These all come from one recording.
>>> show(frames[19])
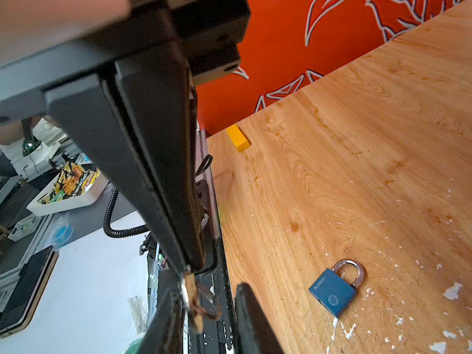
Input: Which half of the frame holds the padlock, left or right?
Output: right
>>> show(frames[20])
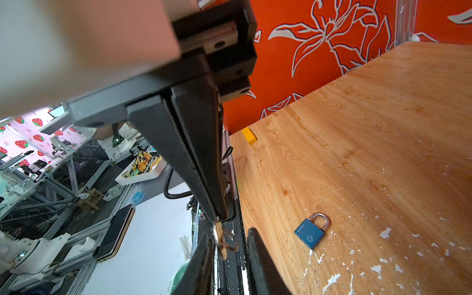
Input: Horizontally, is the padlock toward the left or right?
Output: right
